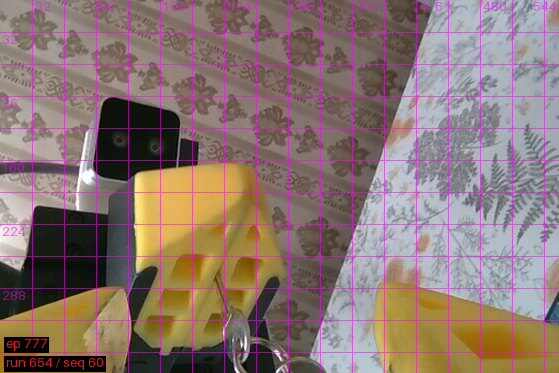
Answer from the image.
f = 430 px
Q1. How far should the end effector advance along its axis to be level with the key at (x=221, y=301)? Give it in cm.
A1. 3.2 centimeters

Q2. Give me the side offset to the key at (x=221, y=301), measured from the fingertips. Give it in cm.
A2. 0.9 centimeters to the left

